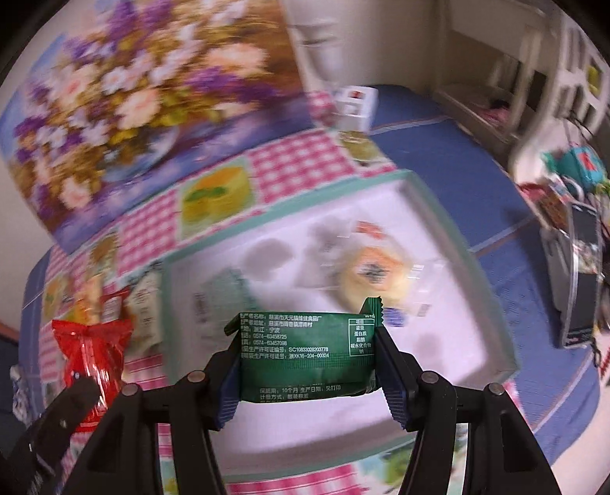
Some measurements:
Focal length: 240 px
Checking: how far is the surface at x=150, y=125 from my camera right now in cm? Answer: 27.1 cm.
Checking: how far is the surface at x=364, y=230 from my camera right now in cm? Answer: 18.6 cm.
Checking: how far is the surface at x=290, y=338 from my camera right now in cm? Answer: 9.5 cm.
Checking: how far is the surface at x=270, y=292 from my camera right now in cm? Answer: 22.5 cm.
